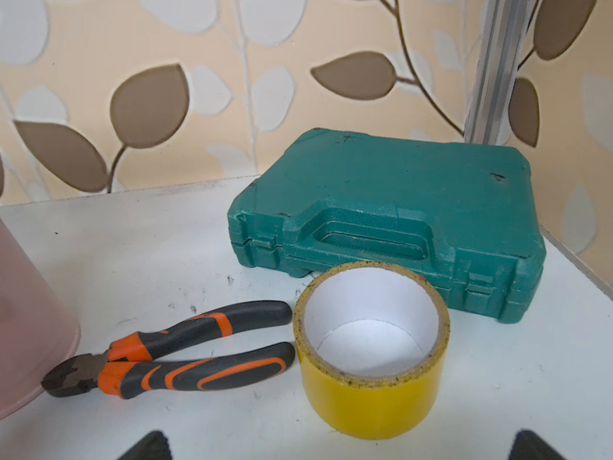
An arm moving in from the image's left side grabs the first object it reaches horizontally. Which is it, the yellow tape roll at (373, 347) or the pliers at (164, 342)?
the pliers
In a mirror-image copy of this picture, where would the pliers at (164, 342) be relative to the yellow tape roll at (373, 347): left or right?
right
